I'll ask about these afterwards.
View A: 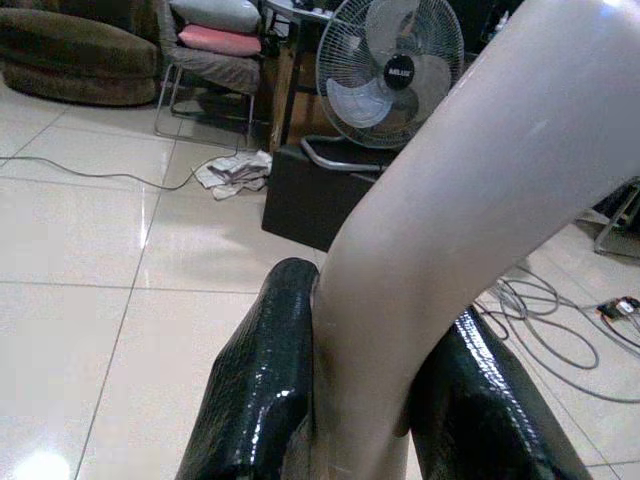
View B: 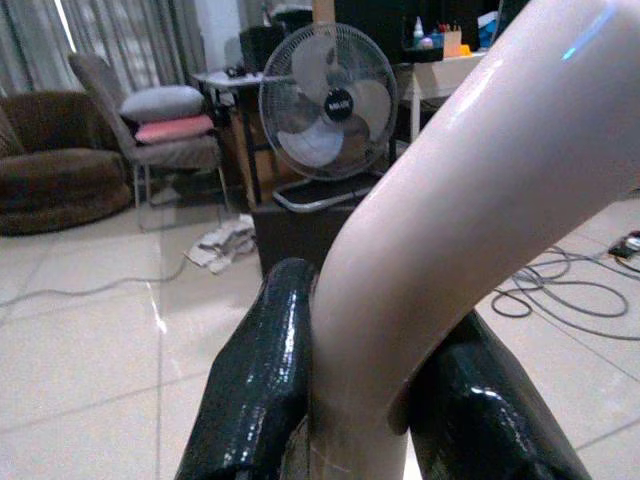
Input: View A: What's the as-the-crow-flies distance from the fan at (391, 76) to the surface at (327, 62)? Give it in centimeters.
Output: about 17.6 cm
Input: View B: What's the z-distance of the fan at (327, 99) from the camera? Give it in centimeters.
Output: about 113.8 cm
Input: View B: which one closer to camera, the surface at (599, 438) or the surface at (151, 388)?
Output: the surface at (599, 438)
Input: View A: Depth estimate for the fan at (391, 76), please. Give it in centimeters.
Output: about 108.6 cm
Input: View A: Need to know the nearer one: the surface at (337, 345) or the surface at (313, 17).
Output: the surface at (337, 345)
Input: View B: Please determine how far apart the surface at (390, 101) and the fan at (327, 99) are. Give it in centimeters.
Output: about 21.1 cm
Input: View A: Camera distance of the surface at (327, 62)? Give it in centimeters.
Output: about 106.4 cm
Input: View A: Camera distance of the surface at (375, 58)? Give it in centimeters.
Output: about 107.6 cm
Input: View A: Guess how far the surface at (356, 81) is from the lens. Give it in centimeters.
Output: about 110.1 cm
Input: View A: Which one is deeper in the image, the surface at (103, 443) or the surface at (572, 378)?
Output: the surface at (572, 378)
